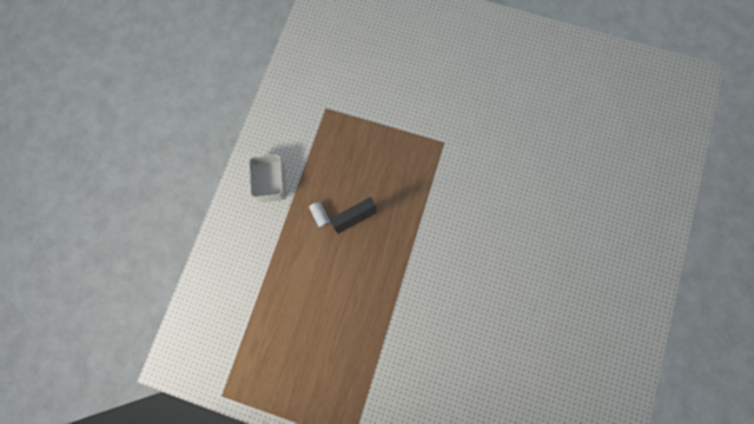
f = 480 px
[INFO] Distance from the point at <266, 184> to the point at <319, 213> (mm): 144
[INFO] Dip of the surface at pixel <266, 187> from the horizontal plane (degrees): 0
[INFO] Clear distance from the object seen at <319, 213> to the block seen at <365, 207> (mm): 9
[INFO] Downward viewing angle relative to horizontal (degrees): 78
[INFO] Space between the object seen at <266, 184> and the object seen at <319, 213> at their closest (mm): 60
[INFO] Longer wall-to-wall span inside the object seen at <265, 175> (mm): 87
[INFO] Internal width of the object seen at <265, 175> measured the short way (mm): 64
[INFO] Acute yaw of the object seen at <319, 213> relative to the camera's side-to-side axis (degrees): 63
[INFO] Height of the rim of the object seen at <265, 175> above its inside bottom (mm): 43
